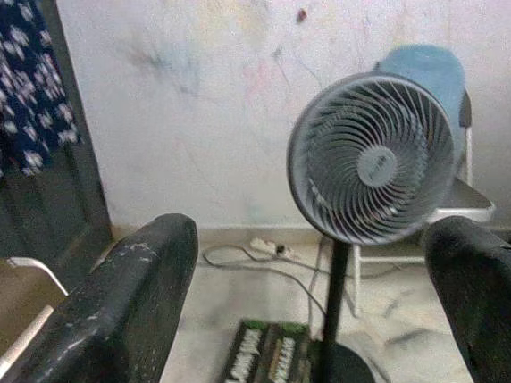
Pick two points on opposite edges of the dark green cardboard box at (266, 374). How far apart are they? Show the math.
True size ≈ 19.9 cm
Endpoints: (222, 374), (309, 374)
Apparent size = 309 - 222 = 87 px
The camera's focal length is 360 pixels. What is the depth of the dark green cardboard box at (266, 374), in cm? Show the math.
Distance = focal length × true size / apparent size = 360 × 19.9 / 87 = 82.3 cm
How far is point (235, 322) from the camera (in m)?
1.088
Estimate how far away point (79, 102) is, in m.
1.146
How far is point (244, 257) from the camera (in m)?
1.345
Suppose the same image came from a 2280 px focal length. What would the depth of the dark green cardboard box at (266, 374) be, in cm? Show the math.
Distance = focal length × true size / apparent size = 2280 × 19.9 / 87 = 521.5 cm
